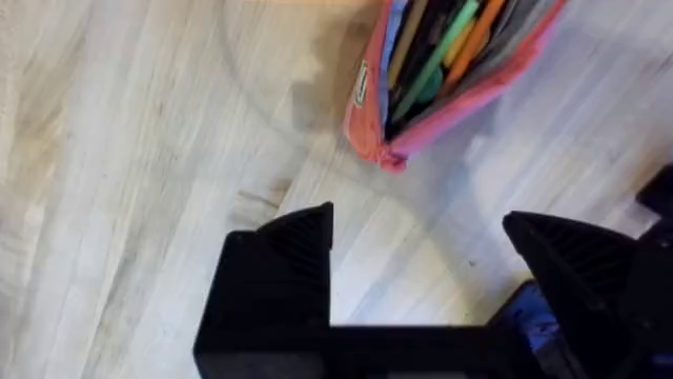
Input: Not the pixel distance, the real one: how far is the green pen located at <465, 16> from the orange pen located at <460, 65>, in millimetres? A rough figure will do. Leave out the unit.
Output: 36
